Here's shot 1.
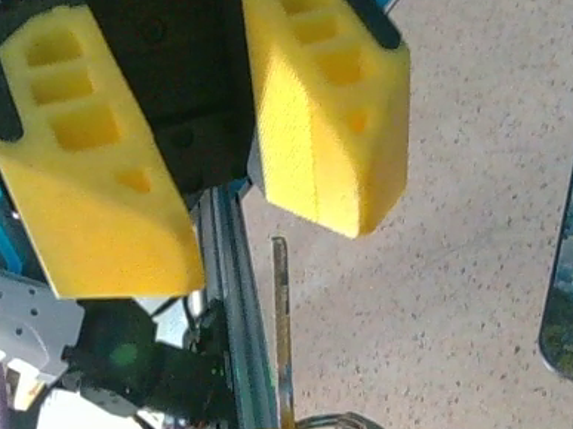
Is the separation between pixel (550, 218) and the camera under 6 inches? Nope
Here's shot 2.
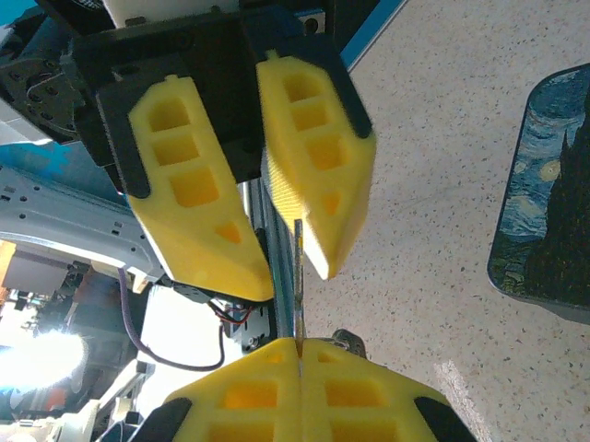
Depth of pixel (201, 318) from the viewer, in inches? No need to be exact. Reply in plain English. 27 inches.
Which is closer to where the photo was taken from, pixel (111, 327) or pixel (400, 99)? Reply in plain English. Pixel (400, 99) sits closer.
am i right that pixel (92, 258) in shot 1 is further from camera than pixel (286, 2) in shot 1 Nope
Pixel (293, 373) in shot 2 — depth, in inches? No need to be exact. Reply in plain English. It's roughly 3 inches from the lens.
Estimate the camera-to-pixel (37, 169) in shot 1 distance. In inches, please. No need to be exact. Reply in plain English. Roughly 4 inches from the viewpoint.
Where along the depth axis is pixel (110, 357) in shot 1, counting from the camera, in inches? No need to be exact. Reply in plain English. Roughly 18 inches.
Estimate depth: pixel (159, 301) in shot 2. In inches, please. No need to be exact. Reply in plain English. Estimated at 38 inches.
